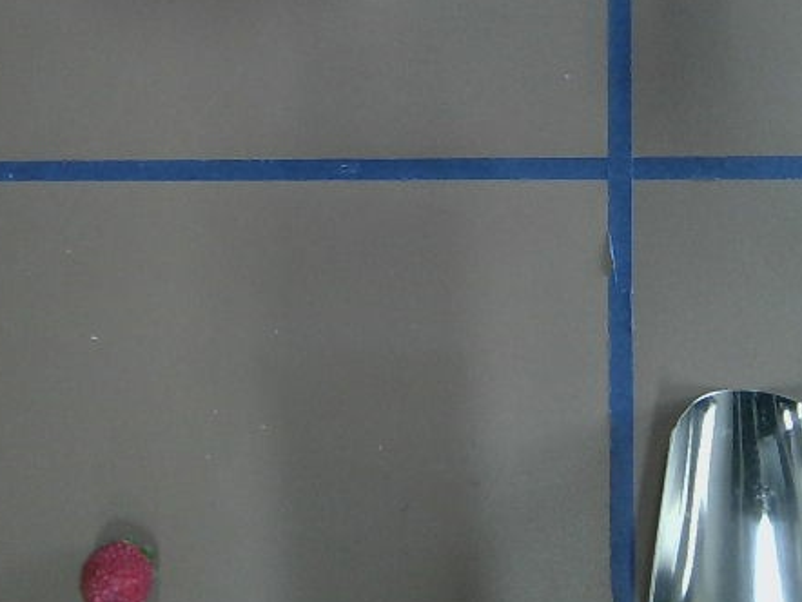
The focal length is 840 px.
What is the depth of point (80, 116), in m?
0.408
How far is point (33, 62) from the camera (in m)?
0.413
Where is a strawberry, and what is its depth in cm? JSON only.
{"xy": [118, 572], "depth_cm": 36.4}
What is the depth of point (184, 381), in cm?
39.1
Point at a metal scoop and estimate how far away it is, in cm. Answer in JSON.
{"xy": [768, 526], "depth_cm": 33.5}
